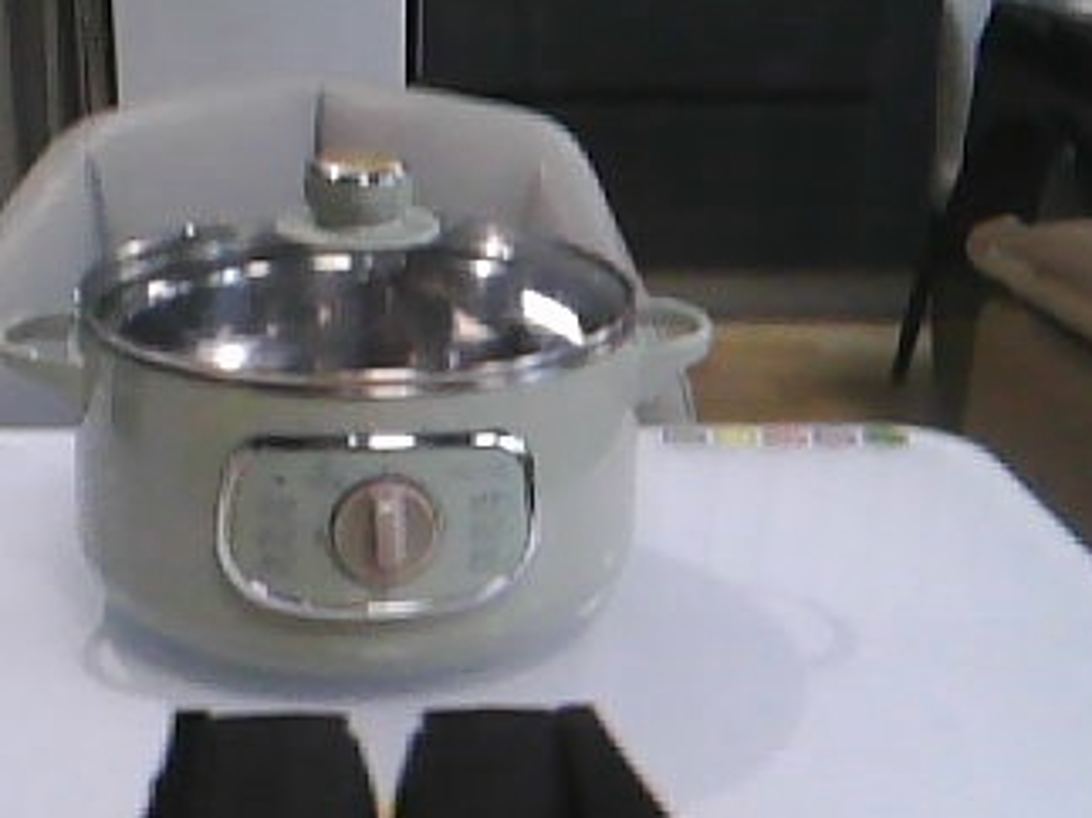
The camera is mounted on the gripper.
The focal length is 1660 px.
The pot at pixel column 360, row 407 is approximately 9.8 inches in width.
